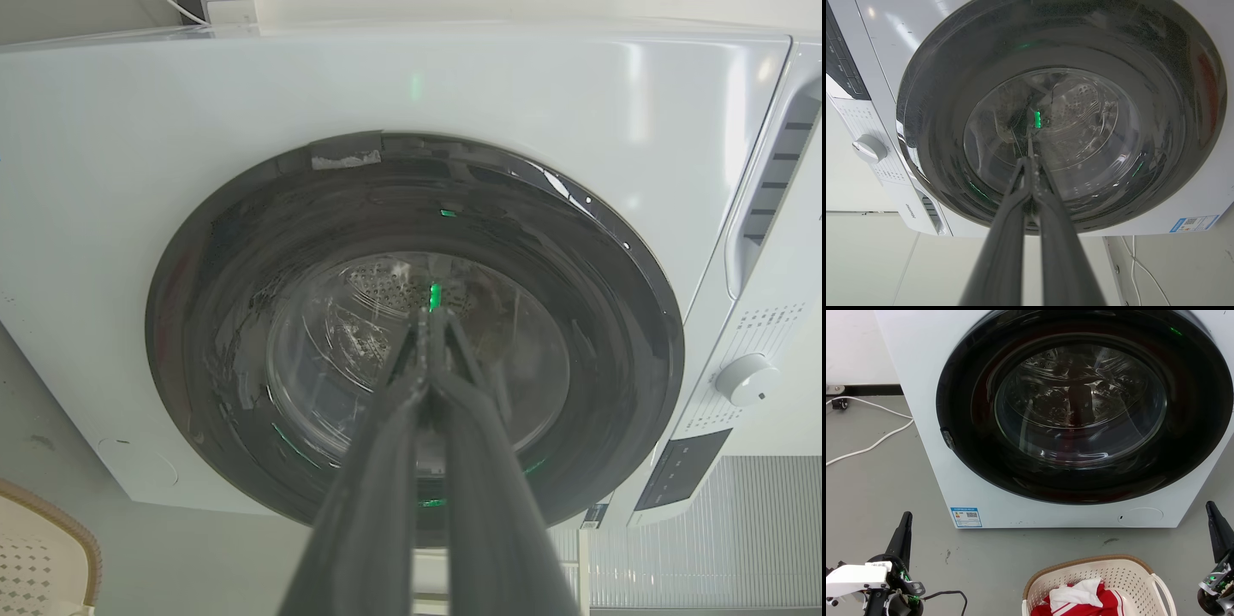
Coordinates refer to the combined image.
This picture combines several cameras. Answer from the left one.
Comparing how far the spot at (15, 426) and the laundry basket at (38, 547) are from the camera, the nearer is the laundry basket at (38, 547).
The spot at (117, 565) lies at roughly 65.5 cm from the camera.
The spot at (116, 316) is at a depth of 44.9 cm.
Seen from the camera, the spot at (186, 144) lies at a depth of 33.7 cm.
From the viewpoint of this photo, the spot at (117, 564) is 65.5 cm away.
